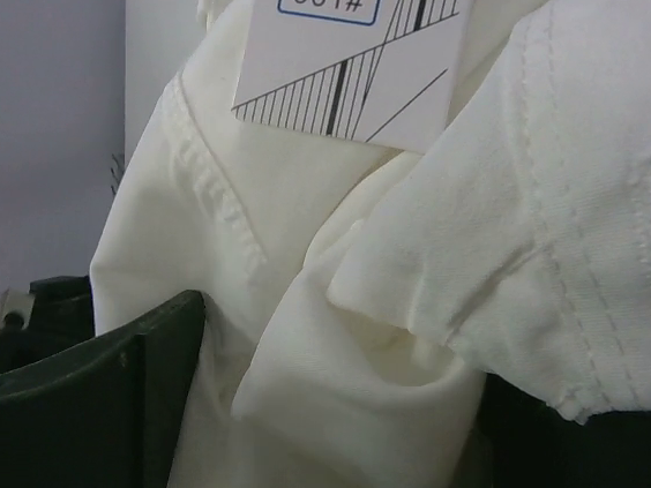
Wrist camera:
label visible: YES
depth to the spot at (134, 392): 0.096 metres
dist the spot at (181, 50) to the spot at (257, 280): 0.335 metres
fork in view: NO
